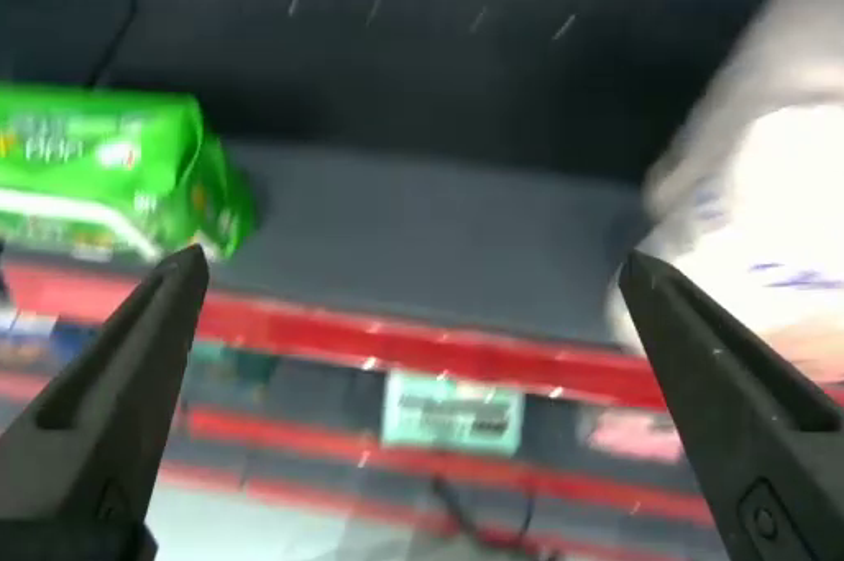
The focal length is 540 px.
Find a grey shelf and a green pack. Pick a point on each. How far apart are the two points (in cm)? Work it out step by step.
Grey shelf: pixel (394, 233), depth ≈ 38.1 cm
Green pack: pixel (48, 168), depth ≈ 29.3 cm
Difference across the image ≈ 19.3 cm
Depth difference = 38.1 - 29.3 = 8.8 cm
Total distance = √(difference across the image² + depth difference²) = √(19.3² + 8.8²) = 21.2 cm
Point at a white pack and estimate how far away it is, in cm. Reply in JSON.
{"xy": [803, 233], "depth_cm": 21.6}
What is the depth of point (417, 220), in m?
0.386
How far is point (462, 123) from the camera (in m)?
0.425
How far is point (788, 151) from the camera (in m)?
0.211
